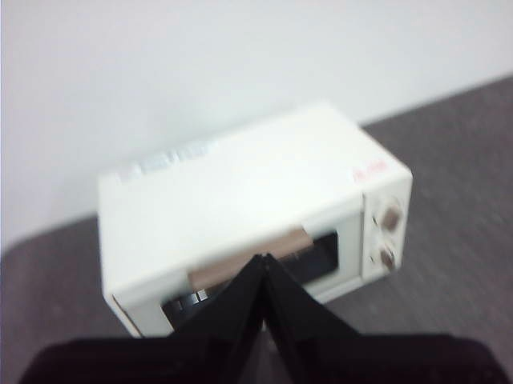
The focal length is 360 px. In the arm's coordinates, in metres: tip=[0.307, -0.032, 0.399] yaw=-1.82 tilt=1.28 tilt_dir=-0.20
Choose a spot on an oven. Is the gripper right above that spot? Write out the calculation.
Oven: at (249, 217)
Going straight down, the gripper lands: below the image
Offset right in the image ≈ -0.043 m
Offset up in the image ≈ 0.224 m
Image right, in the arm's axes = (cos(yaw), sin(yaw)) = (cos(-1.82), sin(-1.82)) = (-0.247, -0.969)
Image up, in the arm's axes = (-sin(yaw), cos(yaw)) = (0.969, -0.247)
Move = offset right × image right + offset up × image up = -0.043 × (-0.247, -0.969) + 0.224 × (0.969, -0.247) = (0.228, -0.014) m
Goal = tip + move = (0.307, -0.032) + (0.228, -0.014) = (0.535, -0.046) m
Length of the move = √(0.228² + (-0.014)²) = 0.228 m
Lined up (within 0.02 m)? 0.228 ≥ 0.02, so no
